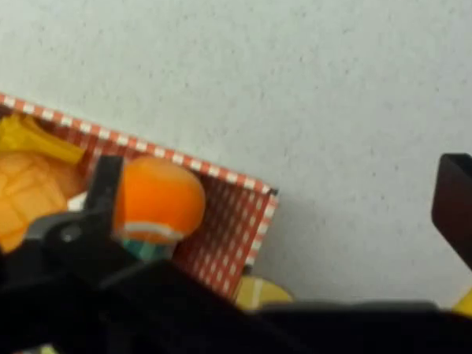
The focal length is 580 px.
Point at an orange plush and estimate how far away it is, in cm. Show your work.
Location: (159, 199)
Opposite edges: (153, 242), (168, 161)
Apparent span = sqrt((168 - 153)**2 + (242 - 161)**2) = 82 px
Physical span ~ 4.2 cm
Depth = focal length * physical span / apparent span = 580 * 4.2 / 82 = 29.7 cm
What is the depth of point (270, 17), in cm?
40.2
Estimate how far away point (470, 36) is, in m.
0.407
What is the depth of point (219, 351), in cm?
7.8
